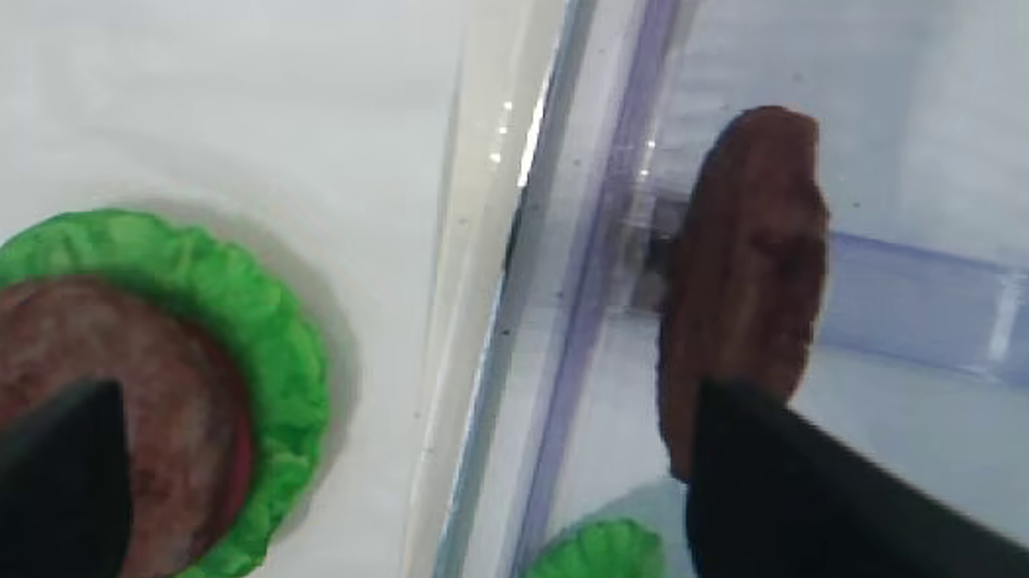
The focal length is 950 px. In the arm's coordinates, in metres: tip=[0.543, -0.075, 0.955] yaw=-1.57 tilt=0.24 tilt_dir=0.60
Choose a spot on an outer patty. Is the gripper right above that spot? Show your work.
Outer patty: at (34, 337)
Going straight down, the gripper lands at: (483, 227)
Gap right in the image ≈ -0.118 m
Gap up in the image ≈ -0.025 m
Image right, in the arm's axes = (cos(yaw), sin(yaw)) = (cos(-1.57), sin(-1.57)) = (0.001, -1.000)
Image up, in the arm's axes = (-sin(yaw), cos(yaw)) = (1.000, 0.001)
Move = gap right × image right + gap up × image up = -0.118 × (0.001, -1.000) + (-0.025) × (1.000, 0.001) = (-0.025, 0.118) m
Goal = tip + move = (0.543, -0.075) + (-0.025, 0.118) = (0.518, 0.043) m
Distance to move = √((-0.025)² + 0.118²) = 0.121 m
Lined up (within 0.02 m)? 0.121 ≥ 0.02, so no
